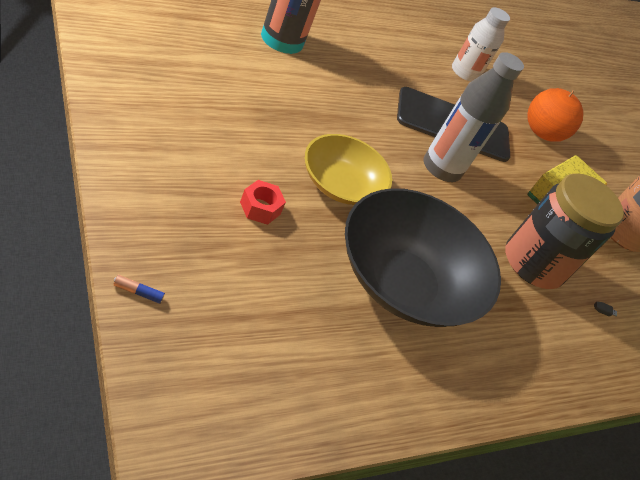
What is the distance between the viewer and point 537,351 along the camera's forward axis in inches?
28.92

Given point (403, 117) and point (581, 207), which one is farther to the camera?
point (403, 117)

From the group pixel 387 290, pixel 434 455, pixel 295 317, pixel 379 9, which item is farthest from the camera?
pixel 379 9

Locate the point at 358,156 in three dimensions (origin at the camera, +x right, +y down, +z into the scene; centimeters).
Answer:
(4.5, -9.7, 81.5)

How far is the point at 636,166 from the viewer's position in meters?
1.027

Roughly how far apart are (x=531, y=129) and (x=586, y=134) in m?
0.111

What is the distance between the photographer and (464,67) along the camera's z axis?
1010 millimetres

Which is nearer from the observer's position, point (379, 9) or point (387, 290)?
point (387, 290)

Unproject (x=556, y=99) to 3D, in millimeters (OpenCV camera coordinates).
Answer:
(318, -189, 944)

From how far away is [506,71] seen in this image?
752 mm

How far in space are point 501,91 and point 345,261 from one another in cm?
25.6

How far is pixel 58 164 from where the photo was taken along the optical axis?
1.500m

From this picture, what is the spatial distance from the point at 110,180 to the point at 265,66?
288 mm

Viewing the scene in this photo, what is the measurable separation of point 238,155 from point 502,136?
1.254 feet

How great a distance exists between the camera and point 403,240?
0.762m

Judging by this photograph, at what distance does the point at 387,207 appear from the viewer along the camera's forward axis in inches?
29.51

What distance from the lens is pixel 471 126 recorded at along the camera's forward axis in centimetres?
79.6

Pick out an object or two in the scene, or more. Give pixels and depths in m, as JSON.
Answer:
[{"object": "bottle", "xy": [481, 45], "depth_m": 0.979}]
